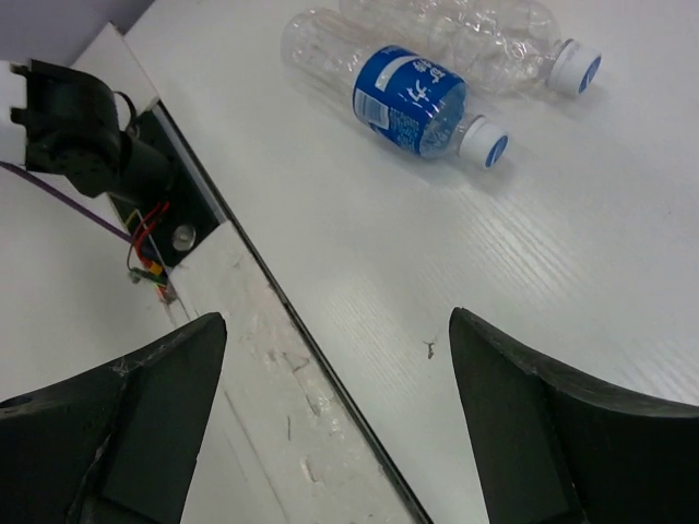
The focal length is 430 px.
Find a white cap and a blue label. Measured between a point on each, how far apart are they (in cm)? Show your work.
White cap: at (576, 66), depth: about 27.8 cm
Blue label: at (401, 87), depth: about 29.8 cm
Difference in the image plane: about 11.2 cm
Depth difference = 29.8 - 27.8 = 2.0 cm
Straight-line distance = sqrt(difference in the image plane^2 + depth difference^2) = sqrt(11.2^2 + 2.0^2) = 11.4 cm
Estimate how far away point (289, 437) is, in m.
0.340
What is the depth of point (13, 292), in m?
0.548
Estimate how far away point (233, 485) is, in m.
0.361
